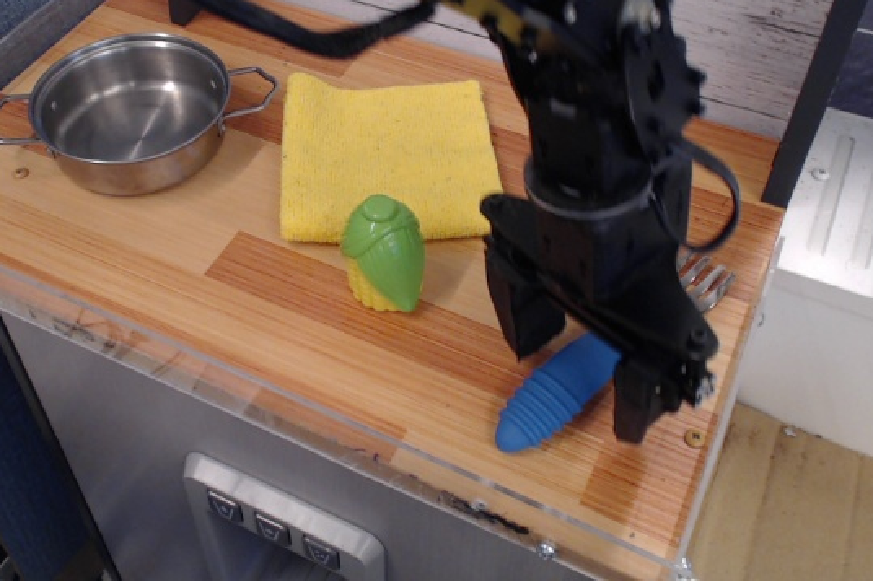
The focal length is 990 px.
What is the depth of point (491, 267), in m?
0.37
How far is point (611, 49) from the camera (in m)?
0.26
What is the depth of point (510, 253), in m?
0.37
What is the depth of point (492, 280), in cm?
37.8
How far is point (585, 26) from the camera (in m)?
0.24
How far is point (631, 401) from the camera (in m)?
0.34
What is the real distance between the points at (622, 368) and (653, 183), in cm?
6.4
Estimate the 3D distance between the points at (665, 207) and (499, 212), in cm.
6.5
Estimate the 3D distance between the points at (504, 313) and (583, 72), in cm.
12.4
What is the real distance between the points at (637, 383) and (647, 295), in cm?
2.9
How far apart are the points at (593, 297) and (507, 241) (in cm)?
5.1
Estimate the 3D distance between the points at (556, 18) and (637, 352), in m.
0.14
